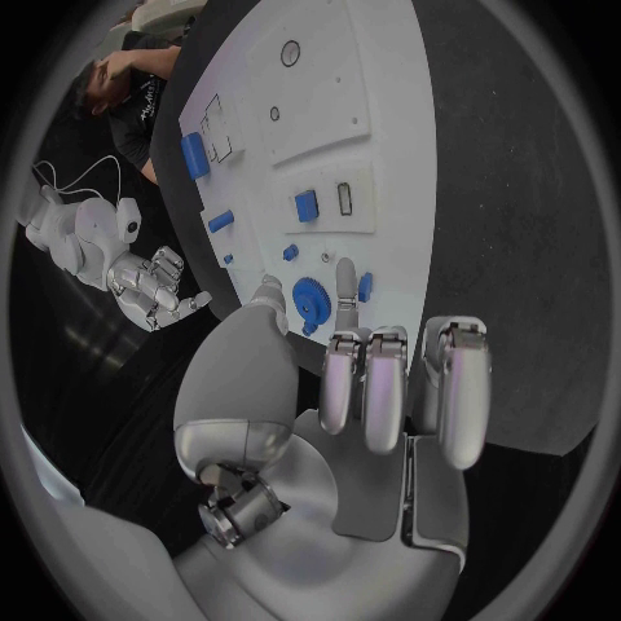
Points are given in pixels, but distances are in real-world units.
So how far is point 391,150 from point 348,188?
Around 4.4 centimetres.
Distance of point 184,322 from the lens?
Around 105.6 centimetres.
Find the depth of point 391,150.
Around 10.6 centimetres.
